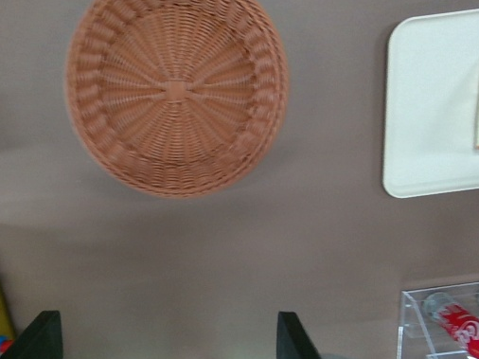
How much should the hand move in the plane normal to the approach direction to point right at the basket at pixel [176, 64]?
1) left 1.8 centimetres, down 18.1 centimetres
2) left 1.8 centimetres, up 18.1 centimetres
2
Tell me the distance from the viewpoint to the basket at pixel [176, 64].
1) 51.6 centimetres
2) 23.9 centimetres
1
